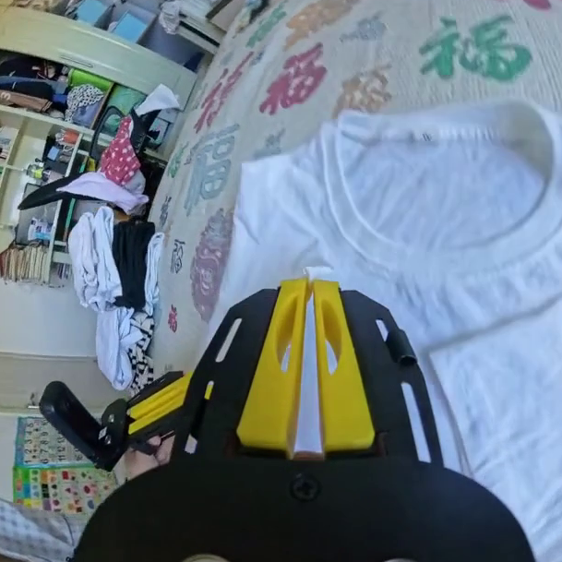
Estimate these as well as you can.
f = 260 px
Let me check the distance from point (x=477, y=343) to point (x=317, y=63). Use mm. No need to be exact. Leave out the unit.
355

How far away from the viewer does point (x=321, y=495) sit (mm)? No need to be exact. Leave out the unit.
41

Let me know the depth of point (x=477, y=343). Use mm. No need to be exact. Leave out the unit.
118

Compare point (x=317, y=63) with point (x=431, y=215): which one is closer to the camera?
point (x=431, y=215)

Report the point-to-point distance between point (x=321, y=495) and point (x=216, y=428). Use mm. No need to be exact. Leave out the unit.
32

Please report the distance between the lens and point (x=216, y=428). Use mm. No need to be exact. Leave out the unit.
61

